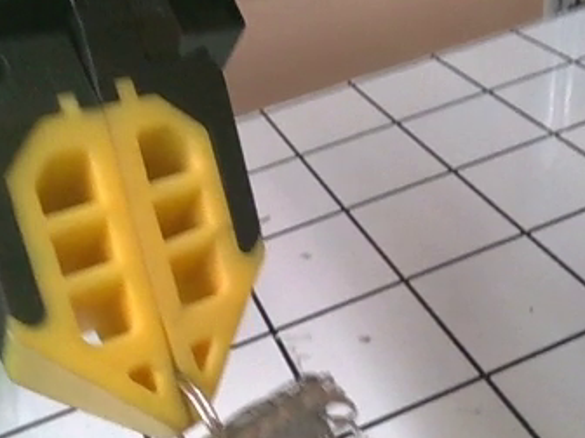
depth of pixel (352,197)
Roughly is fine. About 23 in from the camera.
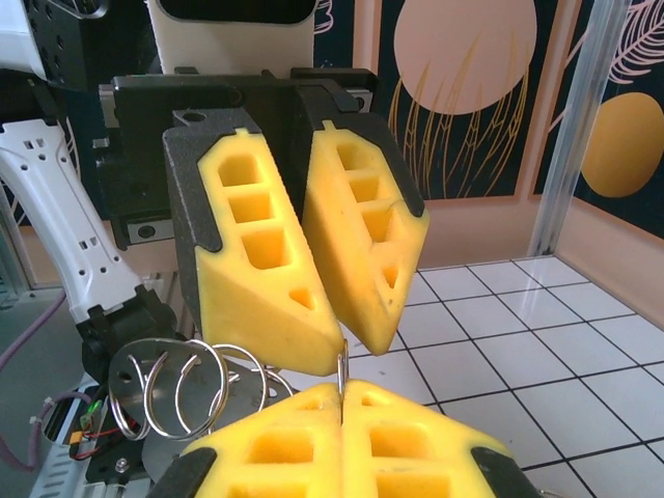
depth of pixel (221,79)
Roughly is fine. About 5 in from the camera.
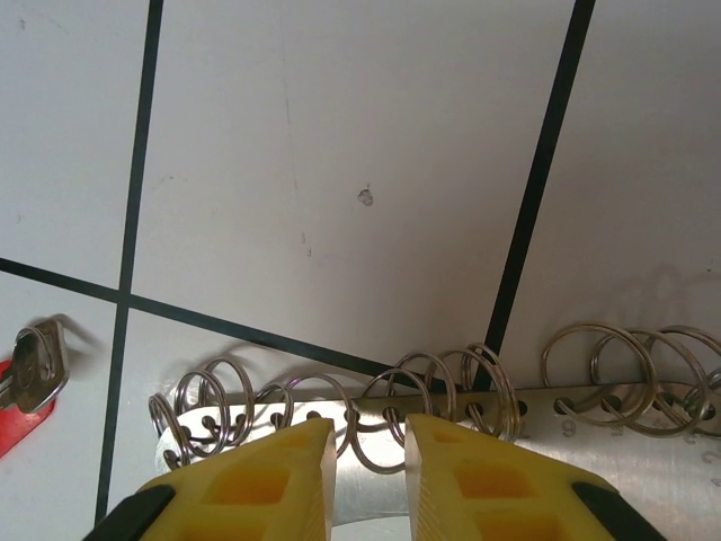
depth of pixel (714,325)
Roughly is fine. About 4 in from the camera.
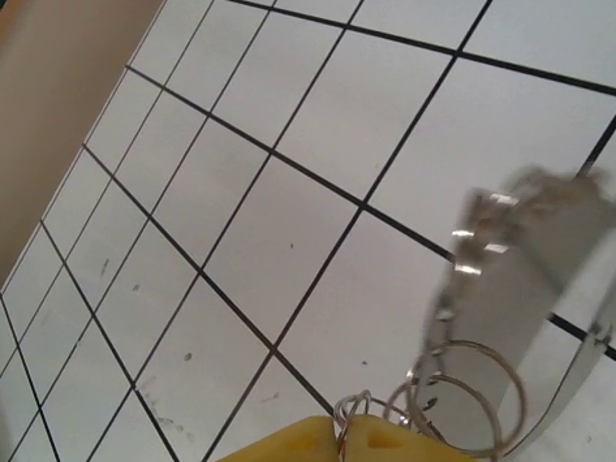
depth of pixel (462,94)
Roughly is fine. About 11 in from the camera.
